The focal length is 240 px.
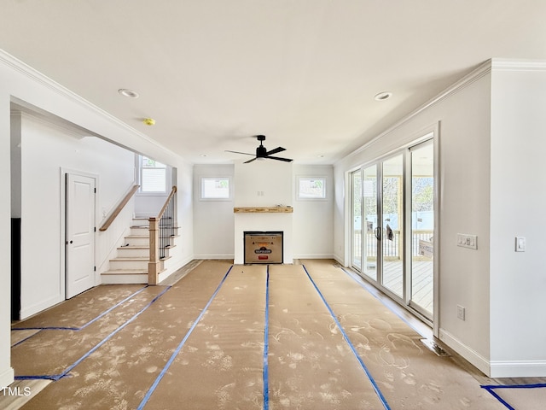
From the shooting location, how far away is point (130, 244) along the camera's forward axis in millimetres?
5141

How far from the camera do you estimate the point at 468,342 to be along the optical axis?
86.9 inches

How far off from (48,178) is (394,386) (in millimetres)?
4804

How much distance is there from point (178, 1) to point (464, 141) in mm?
2558

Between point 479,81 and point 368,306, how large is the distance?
2.89m

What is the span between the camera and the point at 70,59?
193 centimetres

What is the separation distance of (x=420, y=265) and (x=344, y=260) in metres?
2.70

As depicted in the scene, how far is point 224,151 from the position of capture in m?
5.14

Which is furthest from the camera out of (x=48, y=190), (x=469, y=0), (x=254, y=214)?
(x=254, y=214)

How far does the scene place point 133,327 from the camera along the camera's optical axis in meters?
2.85

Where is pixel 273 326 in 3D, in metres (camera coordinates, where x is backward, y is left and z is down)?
(-2.86, -0.01, 1.44)

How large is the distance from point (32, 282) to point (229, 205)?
422 cm

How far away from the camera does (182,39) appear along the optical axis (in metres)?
1.70

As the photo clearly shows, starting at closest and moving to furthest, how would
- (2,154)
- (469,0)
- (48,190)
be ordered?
(469,0) < (2,154) < (48,190)

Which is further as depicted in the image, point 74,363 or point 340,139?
point 340,139

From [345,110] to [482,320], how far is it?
2.49 metres

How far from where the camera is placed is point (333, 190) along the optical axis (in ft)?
22.4

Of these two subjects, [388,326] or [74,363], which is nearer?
[74,363]

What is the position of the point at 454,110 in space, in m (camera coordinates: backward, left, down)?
(-2.38, -1.78, -0.93)

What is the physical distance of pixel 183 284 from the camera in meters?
4.49

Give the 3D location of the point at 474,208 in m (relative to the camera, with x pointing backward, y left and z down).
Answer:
(-2.15, -1.80, 0.03)

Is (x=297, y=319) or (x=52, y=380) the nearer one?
(x=52, y=380)

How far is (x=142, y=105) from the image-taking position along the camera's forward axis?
2785 mm
